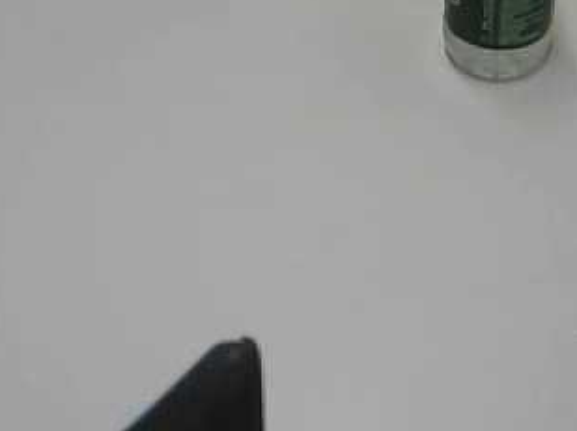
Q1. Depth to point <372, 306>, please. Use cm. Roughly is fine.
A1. Somewhere near 40 cm.

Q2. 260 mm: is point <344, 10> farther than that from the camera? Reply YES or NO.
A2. YES.

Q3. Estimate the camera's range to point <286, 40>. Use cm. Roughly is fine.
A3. That's 52 cm.

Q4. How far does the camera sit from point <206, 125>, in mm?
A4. Approximately 480 mm.

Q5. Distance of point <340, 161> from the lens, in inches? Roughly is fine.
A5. Its depth is about 18 in.

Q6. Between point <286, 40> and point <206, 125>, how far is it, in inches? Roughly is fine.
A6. Around 3 in.

